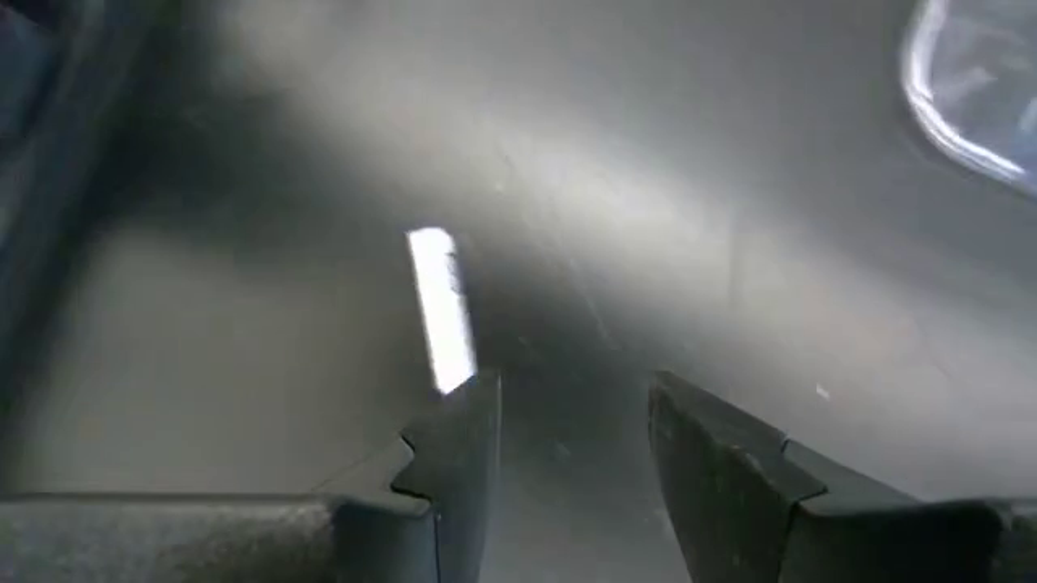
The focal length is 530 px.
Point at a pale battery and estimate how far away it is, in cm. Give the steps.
Pixel: (438, 308)
Opposite edges: (420, 313), (466, 305)
Span in pixels = √((466 - 420)² + (313 - 305)²) = 47 px
Physical span ≈ 1.4 cm
Distance from the camera = focal length · physical span / span in pixels = 530 · 1.4 / 47 = 15.8 cm
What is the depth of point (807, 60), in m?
0.144
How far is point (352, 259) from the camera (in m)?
0.150
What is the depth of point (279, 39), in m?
0.148
